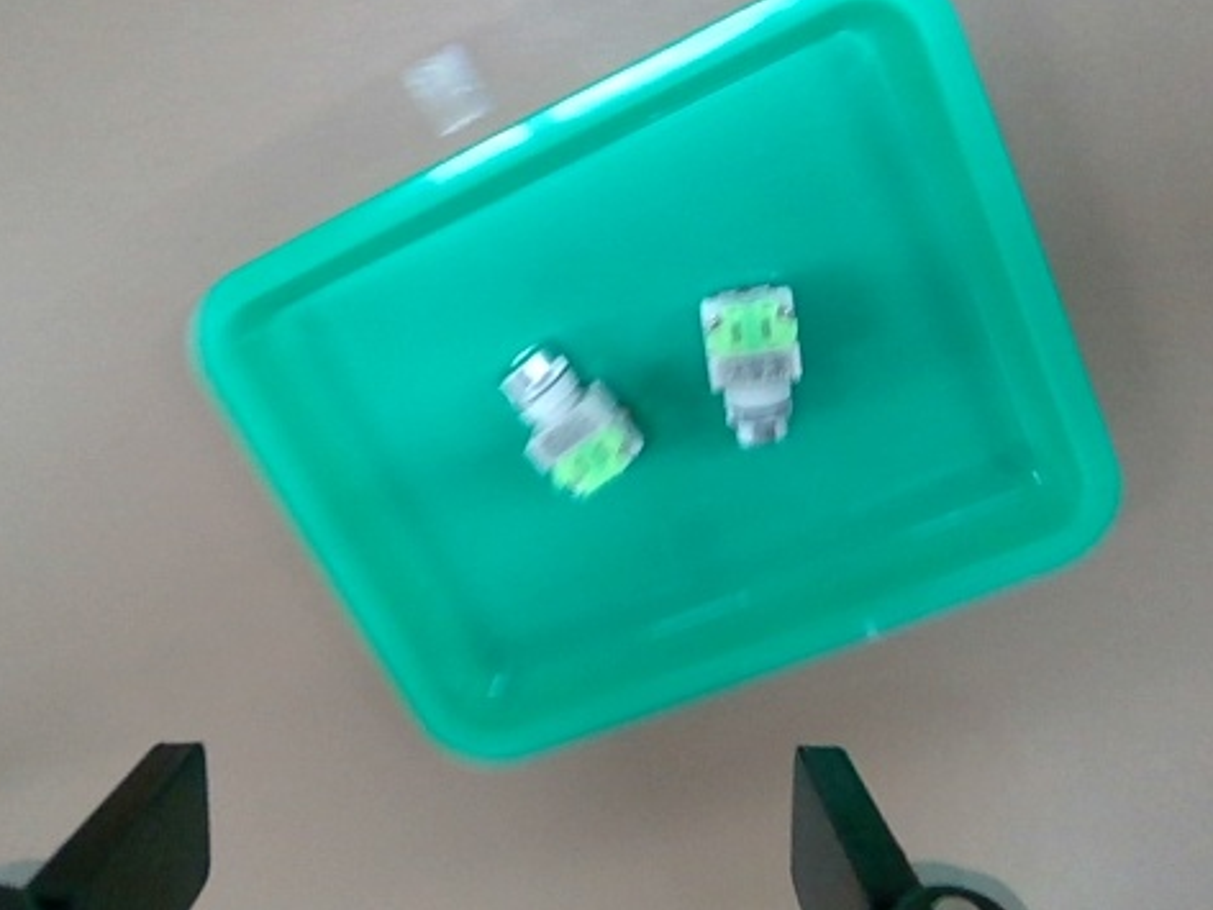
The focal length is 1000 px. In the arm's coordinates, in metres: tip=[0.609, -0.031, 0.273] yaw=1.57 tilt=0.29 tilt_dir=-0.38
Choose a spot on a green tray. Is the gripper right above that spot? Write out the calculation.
Green tray: pixel (945, 126)
Where the gripper would land: (613, 308)
Error right in the picture ≈ 0.125 m
Error up in the picture ≈ 0.077 m
Picture right, in the arm's axes = (cos(yaw), sin(yaw)) = (cos(1.57), sin(1.57)) = (0.001, 1.000)
Picture up, in the arm's axes = (-sin(yaw), cos(yaw)) = (-1.000, 0.001)
Move = error right × picture right + error up × picture up = 0.125 × (0.001, 1.000) + 0.077 × (-1.000, 0.001) = (-0.077, 0.125) m
New position = tip + move = (0.609, -0.031) + (-0.077, 0.125) = (0.532, 0.094) m
Distance to move = √((-0.077)² + 0.125²) = 0.147 m
Lined up (within 0.02 m)? 0.147 ≥ 0.02, so no
